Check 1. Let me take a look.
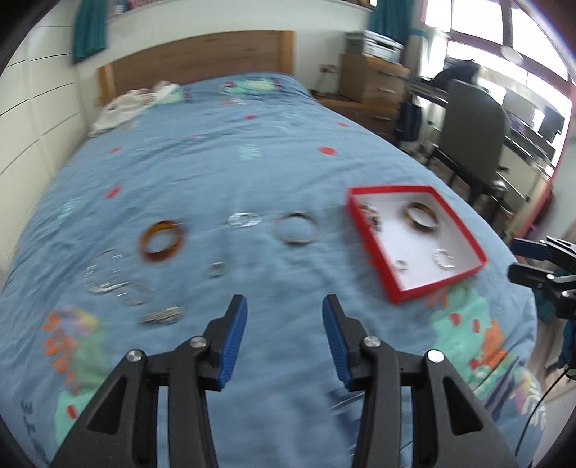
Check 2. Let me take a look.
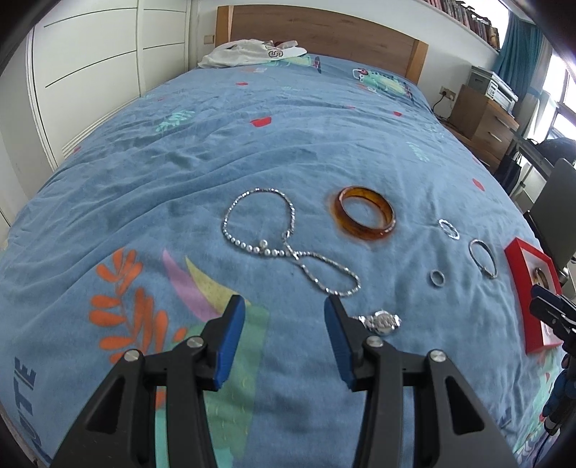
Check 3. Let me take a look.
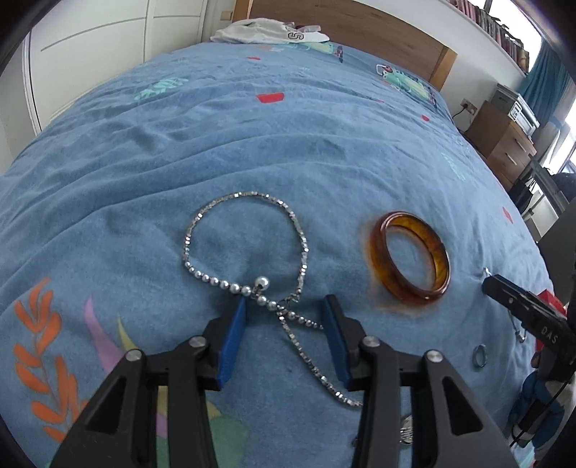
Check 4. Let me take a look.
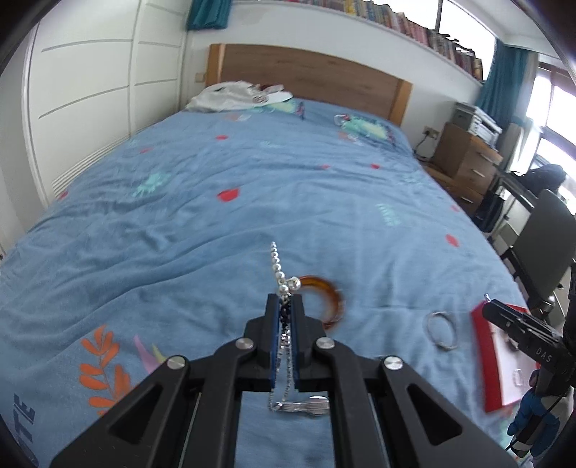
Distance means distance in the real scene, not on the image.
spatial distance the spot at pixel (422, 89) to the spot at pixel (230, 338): 2.030 m
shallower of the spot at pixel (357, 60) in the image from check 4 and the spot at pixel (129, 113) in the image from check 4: The spot at pixel (129, 113) in the image from check 4
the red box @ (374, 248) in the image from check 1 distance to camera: 0.293 m
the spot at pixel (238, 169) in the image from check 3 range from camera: 0.152 m
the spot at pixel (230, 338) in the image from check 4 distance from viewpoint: 0.212 m
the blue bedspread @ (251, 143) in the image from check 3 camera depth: 0.170 m
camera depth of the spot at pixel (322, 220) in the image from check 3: 0.142 m
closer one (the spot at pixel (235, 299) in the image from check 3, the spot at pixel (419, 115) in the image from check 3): The spot at pixel (235, 299) in the image from check 3
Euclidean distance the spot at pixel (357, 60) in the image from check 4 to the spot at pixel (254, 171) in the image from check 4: 1.464 m
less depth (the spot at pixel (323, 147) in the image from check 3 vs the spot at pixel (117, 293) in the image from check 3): The spot at pixel (117, 293) in the image from check 3
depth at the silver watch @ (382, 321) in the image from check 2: 0.170 m
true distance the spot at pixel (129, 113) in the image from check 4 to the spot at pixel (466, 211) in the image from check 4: 2.615 m
